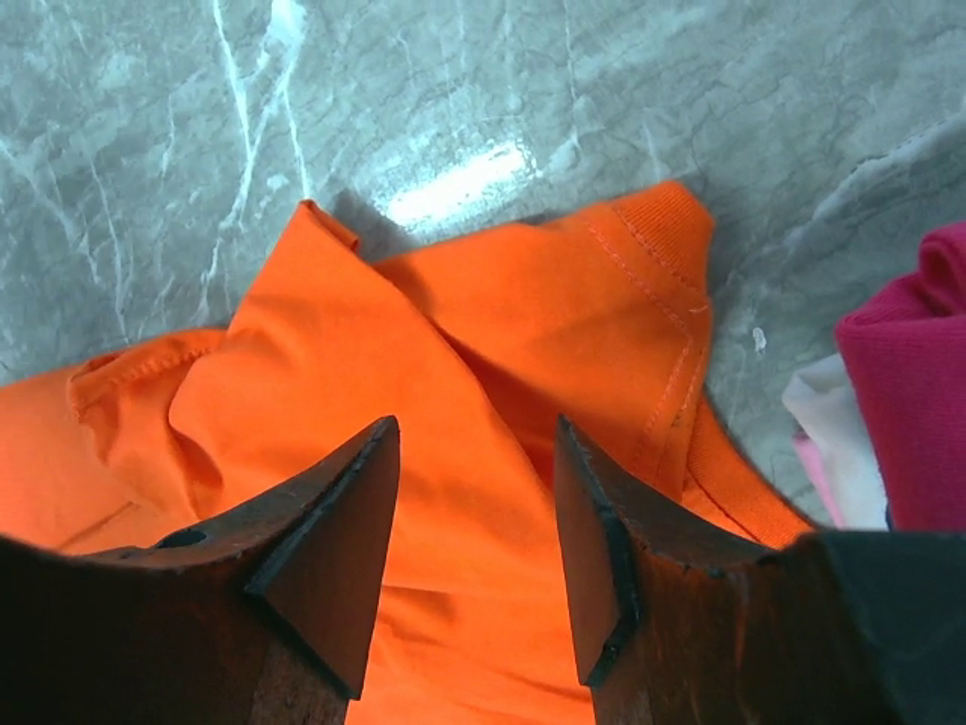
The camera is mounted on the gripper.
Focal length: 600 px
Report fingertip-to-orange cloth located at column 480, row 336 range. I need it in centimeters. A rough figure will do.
5 centimetres
